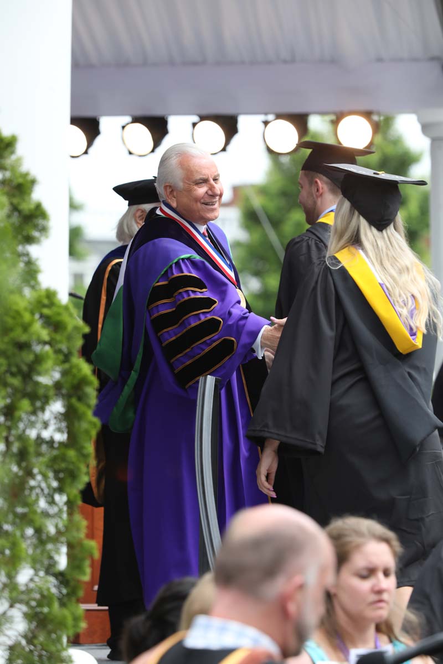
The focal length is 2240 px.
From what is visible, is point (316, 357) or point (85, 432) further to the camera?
point (316, 357)

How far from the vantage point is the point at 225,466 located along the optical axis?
9.37 meters

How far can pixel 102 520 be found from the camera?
11.8m

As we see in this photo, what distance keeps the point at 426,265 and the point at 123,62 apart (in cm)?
855

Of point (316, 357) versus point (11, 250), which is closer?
point (11, 250)

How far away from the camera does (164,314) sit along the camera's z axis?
30.7ft

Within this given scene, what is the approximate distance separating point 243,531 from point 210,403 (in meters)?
5.33

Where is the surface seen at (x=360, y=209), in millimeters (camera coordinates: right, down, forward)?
(529, -466, 8508)

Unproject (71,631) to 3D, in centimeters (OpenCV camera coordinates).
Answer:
(-35, 70, 523)

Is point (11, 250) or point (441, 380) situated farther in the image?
point (441, 380)

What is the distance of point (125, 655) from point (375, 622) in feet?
3.41

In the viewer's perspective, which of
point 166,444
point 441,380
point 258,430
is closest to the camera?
point 258,430

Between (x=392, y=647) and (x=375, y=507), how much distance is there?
6.16 feet

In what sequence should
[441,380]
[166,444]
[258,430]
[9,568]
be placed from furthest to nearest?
[441,380], [166,444], [258,430], [9,568]

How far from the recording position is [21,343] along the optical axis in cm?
509

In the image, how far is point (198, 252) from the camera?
9.67 metres

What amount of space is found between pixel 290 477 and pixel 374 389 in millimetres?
1488

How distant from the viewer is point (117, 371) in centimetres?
980

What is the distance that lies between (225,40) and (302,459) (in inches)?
355

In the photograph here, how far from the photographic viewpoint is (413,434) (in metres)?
8.01

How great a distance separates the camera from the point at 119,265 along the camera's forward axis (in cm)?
1128

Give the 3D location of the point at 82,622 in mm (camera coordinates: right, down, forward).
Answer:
(-333, 695, 5363)

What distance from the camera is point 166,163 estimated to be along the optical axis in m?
10.0
